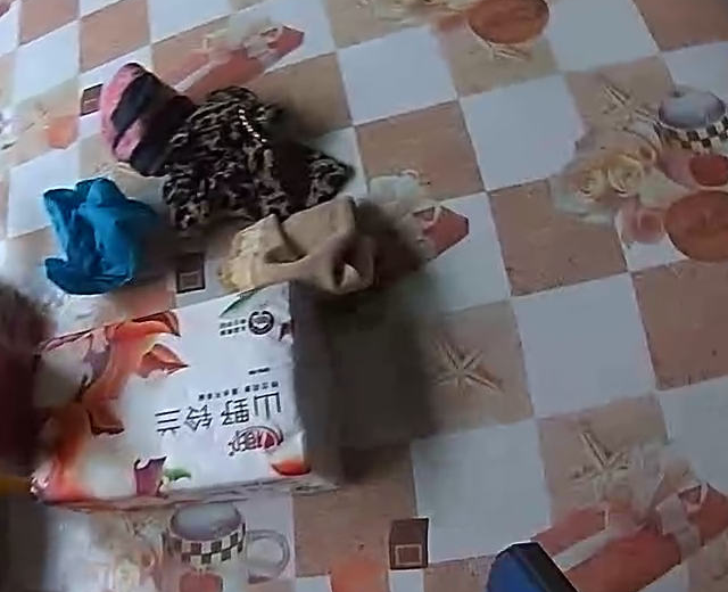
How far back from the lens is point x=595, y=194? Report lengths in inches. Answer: In camera coordinates, point x=595, y=194 has a depth of 14.5 inches.
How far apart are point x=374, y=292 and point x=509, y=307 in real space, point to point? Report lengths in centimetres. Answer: Between point x=374, y=292 and point x=509, y=307, the distance is 7.3 centimetres.
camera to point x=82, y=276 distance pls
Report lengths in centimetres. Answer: The z-distance from the camera to point x=82, y=276 is 39.5 centimetres.
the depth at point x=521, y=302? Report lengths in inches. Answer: The depth of point x=521, y=302 is 14.2 inches.
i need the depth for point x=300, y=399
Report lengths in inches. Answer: Point x=300, y=399 has a depth from the camera of 12.2 inches.
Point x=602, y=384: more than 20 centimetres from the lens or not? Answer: yes
